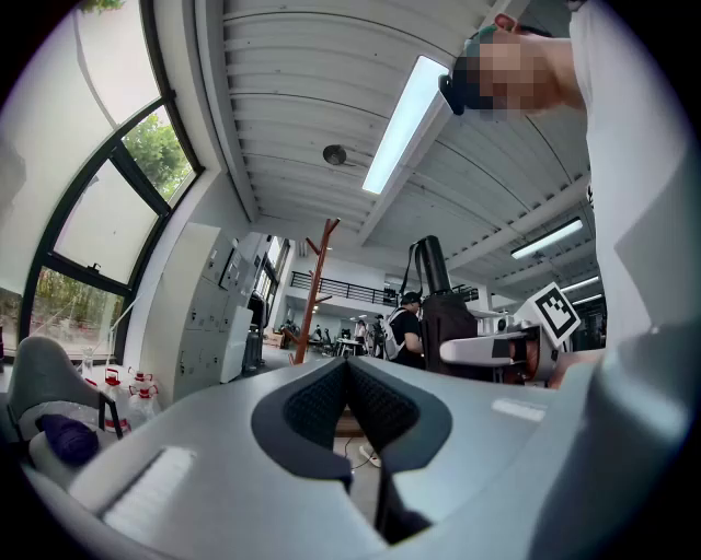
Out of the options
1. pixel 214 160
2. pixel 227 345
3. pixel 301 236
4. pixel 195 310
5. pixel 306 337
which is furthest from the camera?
pixel 301 236

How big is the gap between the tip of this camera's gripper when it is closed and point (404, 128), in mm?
1422

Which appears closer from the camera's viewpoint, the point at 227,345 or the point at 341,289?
the point at 227,345

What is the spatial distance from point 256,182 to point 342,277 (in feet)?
12.282

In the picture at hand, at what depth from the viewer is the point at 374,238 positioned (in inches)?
114.79

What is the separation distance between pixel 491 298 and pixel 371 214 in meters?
3.739

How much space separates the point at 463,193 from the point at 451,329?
221.2cm

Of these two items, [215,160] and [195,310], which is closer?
[195,310]

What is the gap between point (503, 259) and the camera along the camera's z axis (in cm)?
267.5

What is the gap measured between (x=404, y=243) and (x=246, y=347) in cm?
326.6

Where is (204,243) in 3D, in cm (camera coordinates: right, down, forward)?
(-123.3, -29.8, 113.2)

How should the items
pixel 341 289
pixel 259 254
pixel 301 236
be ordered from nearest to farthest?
pixel 301 236, pixel 259 254, pixel 341 289

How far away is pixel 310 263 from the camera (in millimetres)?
5602

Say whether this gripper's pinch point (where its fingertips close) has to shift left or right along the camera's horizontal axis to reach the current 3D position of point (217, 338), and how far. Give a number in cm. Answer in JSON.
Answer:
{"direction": "left", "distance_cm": 141.0}

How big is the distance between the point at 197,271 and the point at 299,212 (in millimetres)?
1791

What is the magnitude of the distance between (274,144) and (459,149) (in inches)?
74.19

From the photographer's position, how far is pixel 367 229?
240.5 centimetres

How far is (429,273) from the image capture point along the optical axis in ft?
0.743

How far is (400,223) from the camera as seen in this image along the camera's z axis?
2423 mm

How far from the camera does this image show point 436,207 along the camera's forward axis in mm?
1955

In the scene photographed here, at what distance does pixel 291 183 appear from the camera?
191.9 centimetres

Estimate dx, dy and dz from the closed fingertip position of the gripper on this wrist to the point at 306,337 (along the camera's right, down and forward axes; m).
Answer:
(-0.172, 0.175, 0.493)

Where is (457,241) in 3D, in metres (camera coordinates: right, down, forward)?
(1.872, -0.641, 2.529)

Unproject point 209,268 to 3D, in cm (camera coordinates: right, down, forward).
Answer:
(-118.3, -8.2, 116.5)

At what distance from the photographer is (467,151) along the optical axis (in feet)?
3.820

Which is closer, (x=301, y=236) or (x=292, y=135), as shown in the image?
(x=292, y=135)

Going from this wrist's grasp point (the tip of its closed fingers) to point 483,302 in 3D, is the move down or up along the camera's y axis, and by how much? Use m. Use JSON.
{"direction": "down", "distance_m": 0.551}
